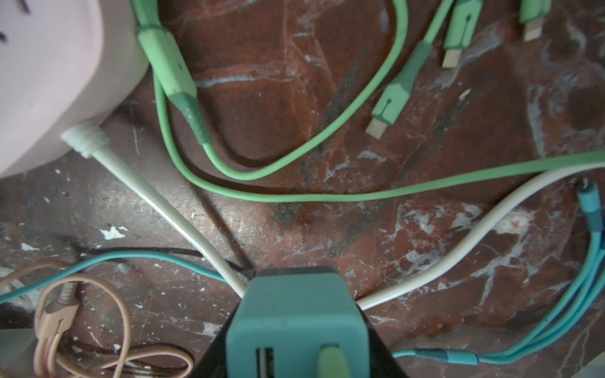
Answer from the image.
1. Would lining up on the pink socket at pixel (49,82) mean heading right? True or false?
False
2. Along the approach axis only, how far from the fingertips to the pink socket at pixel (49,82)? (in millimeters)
12 millimeters
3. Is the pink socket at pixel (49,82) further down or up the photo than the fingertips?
Up
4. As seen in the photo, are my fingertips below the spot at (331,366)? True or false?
False
